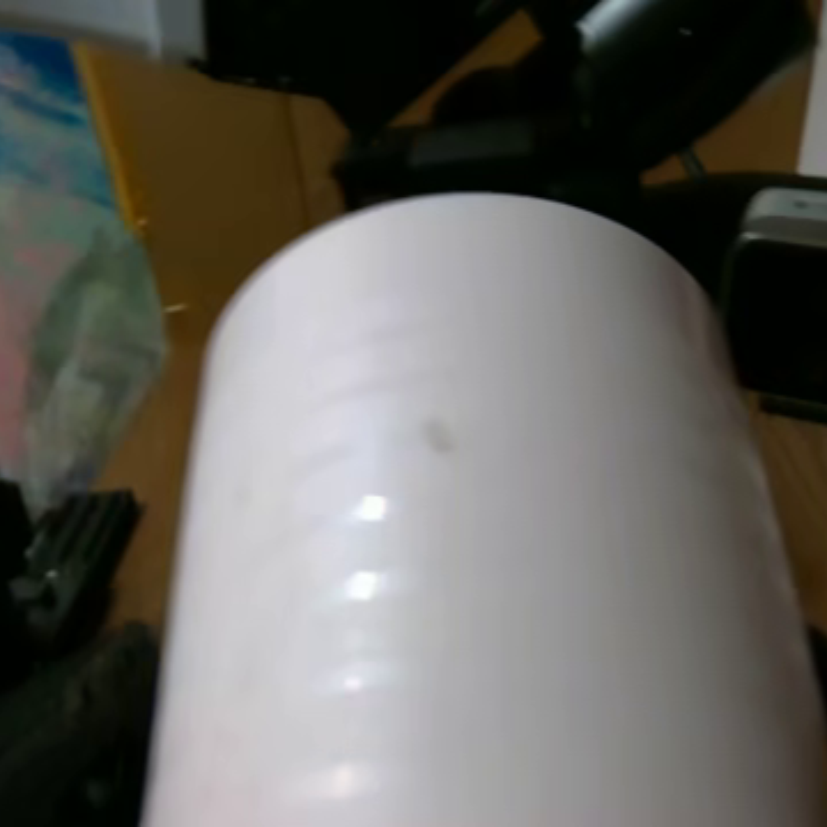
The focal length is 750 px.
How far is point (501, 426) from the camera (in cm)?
7.6
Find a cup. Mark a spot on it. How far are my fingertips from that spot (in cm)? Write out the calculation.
Where the fingertips would meet: at (446, 684), depth: about 9.5 cm
Cup: at (478, 529), depth: about 7.0 cm
Forward = object depth - fingertip depth = 7.0 - 9.5 = -2.5 cm
Right of the fingertips: about 0.3 cm
Down from the fingertips: about -2.4 cm
Total distance = sqrt(forward^2 + right^2 + down^2) = sqrt((-2.5)^2 + 0.3^2 + (-2.4)^2) = 3.5 cm
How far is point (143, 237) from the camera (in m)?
0.936
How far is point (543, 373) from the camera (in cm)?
8.0
